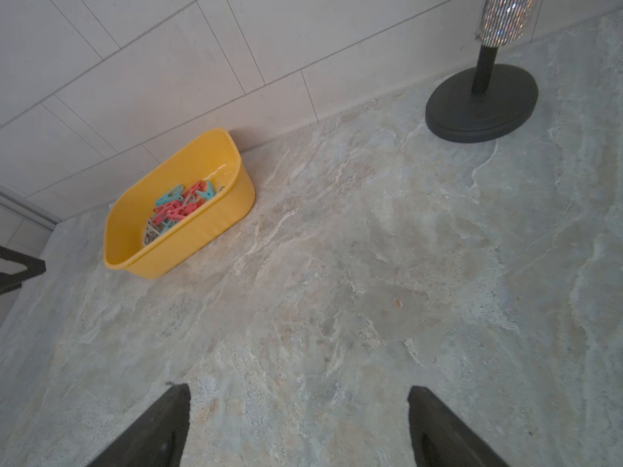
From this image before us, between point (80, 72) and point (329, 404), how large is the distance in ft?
1.89

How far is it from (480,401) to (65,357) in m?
0.57

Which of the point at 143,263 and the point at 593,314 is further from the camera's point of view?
the point at 143,263

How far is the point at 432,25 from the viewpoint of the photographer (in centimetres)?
36.9

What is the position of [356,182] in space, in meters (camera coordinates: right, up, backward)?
(0.058, 0.062, -0.355)

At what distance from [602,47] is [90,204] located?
944 millimetres

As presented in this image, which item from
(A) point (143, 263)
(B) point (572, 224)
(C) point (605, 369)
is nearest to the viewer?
(C) point (605, 369)

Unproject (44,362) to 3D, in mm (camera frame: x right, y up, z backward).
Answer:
(-460, -207, -413)

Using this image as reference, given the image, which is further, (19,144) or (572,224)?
(19,144)

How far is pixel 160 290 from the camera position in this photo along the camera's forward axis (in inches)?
15.40

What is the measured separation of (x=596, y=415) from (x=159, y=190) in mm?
581

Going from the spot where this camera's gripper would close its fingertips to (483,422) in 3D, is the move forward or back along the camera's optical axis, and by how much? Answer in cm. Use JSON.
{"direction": "forward", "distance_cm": 10.2}

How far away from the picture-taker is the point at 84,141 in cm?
50.4

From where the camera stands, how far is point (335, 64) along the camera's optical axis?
403 millimetres

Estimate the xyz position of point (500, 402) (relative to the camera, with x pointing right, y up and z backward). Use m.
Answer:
(0.140, -0.117, -0.197)

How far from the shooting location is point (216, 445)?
9.80 inches

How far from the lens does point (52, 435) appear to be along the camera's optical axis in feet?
1.08

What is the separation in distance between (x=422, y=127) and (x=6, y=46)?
624 millimetres

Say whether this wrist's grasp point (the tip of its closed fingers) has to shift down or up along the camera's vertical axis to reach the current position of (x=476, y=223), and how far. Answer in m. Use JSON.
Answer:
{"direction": "up", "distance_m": 0.064}

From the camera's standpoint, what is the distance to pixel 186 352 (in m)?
0.32

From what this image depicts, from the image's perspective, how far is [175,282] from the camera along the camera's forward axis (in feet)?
1.27

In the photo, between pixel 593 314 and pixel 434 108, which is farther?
pixel 434 108

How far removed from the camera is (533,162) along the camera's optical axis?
0.929ft

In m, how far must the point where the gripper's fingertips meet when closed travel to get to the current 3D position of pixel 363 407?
0.17

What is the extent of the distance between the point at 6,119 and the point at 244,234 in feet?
1.72

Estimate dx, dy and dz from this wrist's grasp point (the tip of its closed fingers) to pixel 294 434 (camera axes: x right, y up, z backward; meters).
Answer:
(-0.011, -0.116, -0.139)

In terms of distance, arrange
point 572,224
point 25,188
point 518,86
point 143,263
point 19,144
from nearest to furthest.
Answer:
1. point 572,224
2. point 518,86
3. point 143,263
4. point 19,144
5. point 25,188
